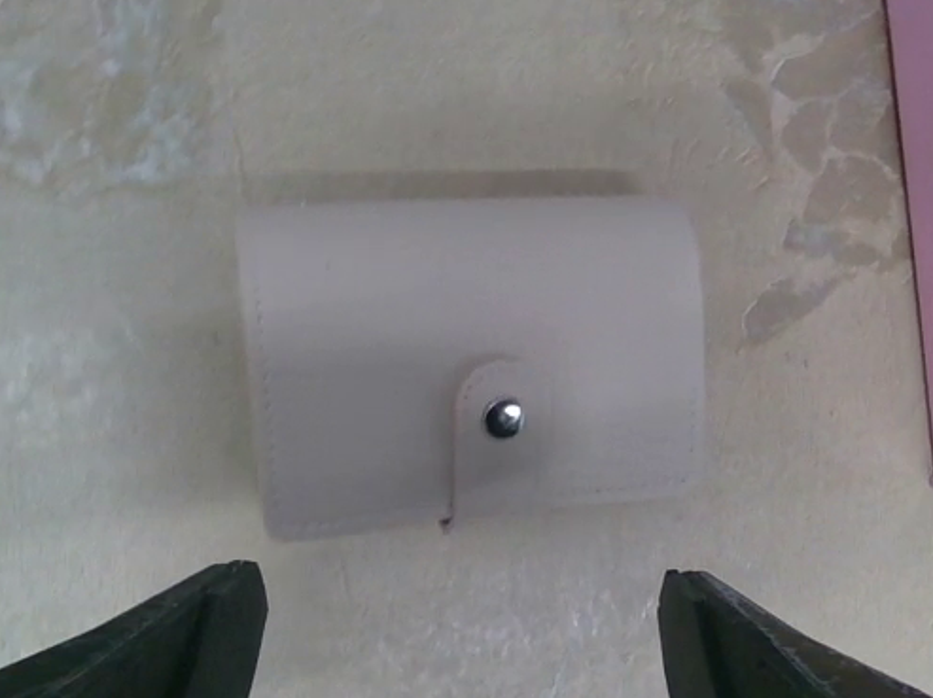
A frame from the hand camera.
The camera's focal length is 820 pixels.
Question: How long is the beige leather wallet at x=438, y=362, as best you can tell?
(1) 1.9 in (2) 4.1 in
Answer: 2

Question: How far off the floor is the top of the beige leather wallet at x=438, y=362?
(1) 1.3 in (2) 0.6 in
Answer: 1

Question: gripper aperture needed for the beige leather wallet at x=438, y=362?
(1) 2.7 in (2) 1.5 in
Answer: 1

